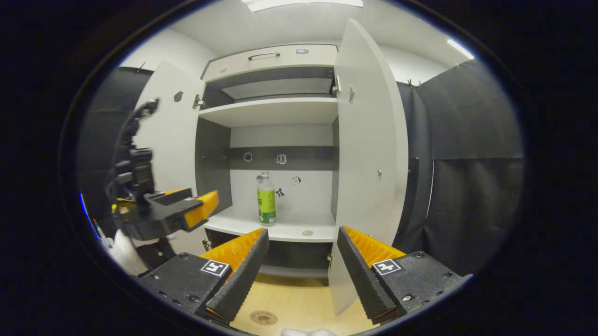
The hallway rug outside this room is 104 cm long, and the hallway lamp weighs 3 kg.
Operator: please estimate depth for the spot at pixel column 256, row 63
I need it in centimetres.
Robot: Approximately 35.3 cm.
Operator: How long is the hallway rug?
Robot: 104 cm
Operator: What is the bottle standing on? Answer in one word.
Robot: Shelf
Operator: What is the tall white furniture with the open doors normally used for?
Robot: It is used for storing things.
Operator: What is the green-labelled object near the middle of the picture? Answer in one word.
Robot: Bottle
